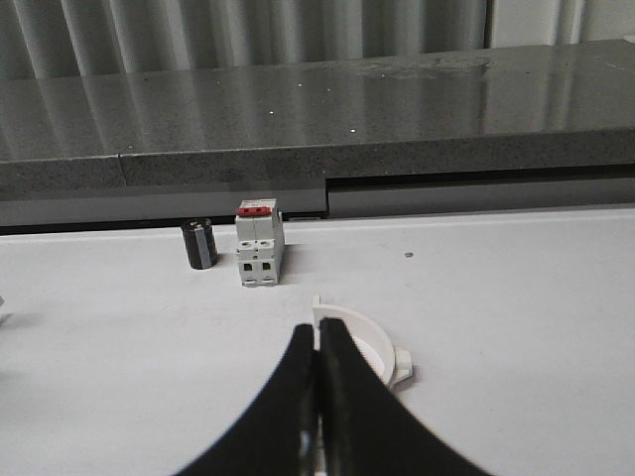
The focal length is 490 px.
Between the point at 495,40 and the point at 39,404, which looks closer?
the point at 39,404

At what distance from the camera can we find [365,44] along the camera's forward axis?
3.425ft

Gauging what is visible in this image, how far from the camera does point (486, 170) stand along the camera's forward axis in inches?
20.87

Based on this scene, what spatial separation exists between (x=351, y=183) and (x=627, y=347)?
31.6 cm

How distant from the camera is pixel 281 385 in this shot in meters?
0.085

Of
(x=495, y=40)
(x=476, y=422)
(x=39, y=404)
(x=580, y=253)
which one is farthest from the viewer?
(x=495, y=40)

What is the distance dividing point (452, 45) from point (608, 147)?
25.04 inches

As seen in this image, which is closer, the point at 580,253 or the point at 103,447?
the point at 103,447

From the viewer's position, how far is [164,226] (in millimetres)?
611

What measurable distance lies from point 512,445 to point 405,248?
0.794 feet

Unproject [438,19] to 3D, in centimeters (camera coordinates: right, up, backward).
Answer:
(26.0, 43.5, -103.3)

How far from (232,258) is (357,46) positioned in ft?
2.277

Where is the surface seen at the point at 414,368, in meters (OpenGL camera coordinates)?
(0.073, -0.103, -0.357)

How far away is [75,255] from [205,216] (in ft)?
0.489

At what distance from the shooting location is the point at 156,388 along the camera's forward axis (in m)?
0.361

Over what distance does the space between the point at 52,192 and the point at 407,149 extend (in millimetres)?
415

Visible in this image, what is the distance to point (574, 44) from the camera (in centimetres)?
101.5

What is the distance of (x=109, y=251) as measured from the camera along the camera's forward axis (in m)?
0.555

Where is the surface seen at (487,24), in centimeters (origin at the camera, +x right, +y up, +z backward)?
(36.4, 42.4, -103.4)

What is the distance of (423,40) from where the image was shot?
1.030m

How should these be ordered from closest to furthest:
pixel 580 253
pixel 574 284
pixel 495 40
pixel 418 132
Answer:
pixel 574 284 < pixel 580 253 < pixel 418 132 < pixel 495 40

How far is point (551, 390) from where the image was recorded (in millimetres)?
329

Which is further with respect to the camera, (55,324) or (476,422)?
(55,324)
